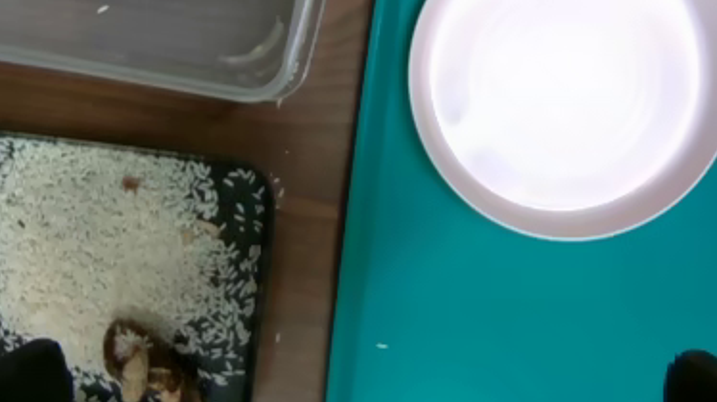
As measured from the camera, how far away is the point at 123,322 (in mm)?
380

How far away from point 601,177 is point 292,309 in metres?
0.20

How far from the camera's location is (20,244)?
0.37 m

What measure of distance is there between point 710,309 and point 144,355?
33.8 centimetres

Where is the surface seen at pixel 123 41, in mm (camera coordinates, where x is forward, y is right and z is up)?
(357, -136, 93)

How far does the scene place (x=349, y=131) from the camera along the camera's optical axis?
36.9 centimetres

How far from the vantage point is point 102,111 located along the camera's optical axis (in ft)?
1.20

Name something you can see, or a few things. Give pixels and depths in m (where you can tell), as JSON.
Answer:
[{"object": "pink plate", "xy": [578, 67], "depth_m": 0.359}, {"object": "clear tub", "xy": [234, 37]}, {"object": "teal tray", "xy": [522, 345], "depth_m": 0.385}]

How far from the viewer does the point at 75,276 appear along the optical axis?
37.6cm

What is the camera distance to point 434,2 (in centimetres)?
34.3

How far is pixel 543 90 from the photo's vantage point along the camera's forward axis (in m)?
0.36

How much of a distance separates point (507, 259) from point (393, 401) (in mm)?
111

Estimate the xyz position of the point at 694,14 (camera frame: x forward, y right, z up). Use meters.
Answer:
(0.348, 0.195, 0.108)

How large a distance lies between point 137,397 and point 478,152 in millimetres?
238

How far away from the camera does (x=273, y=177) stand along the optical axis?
1.221 ft
